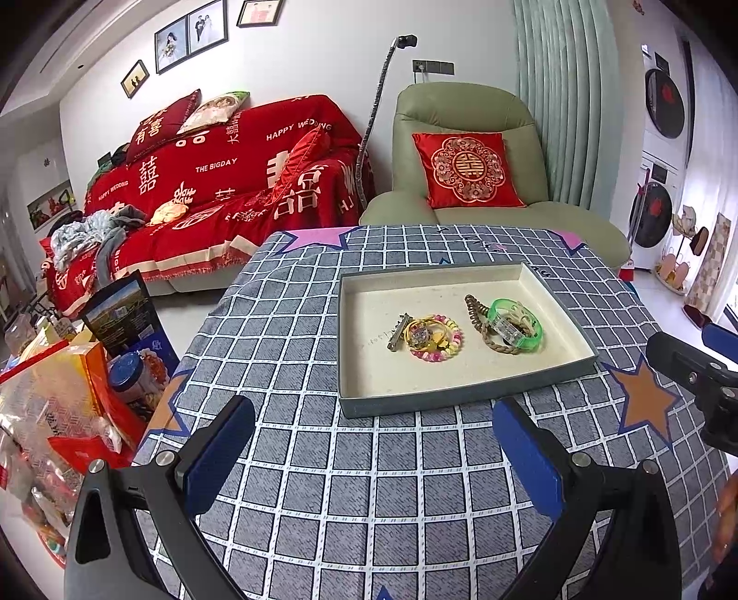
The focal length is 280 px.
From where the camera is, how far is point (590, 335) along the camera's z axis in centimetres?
31.0

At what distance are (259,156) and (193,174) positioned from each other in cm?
48.5

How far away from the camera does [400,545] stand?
164 mm

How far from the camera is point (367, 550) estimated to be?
0.531 feet

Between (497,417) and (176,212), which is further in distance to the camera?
(176,212)

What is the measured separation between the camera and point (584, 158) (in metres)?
0.852

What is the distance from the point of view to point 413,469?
215mm

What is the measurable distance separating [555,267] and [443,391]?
387 mm

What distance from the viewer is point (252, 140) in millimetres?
1300

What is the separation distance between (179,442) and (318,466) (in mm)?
159

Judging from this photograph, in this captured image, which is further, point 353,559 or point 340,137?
point 340,137

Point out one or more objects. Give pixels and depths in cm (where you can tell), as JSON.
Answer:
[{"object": "brown braided cord", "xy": [489, 339]}, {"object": "red-draped sofa", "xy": [222, 185], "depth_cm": 138.5}, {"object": "table", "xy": [323, 485], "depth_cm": 20.8}, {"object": "shallow grey tray", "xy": [443, 400], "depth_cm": 24.8}, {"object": "green translucent bangle", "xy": [531, 335]}]

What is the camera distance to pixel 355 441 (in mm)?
239

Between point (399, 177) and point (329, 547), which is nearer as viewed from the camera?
point (329, 547)

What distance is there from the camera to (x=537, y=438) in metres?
0.070

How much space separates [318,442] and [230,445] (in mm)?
181

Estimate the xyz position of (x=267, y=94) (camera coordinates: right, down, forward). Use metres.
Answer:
(-0.668, -1.413, 1.322)

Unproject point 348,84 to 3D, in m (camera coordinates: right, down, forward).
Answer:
(-0.146, -1.395, 1.297)
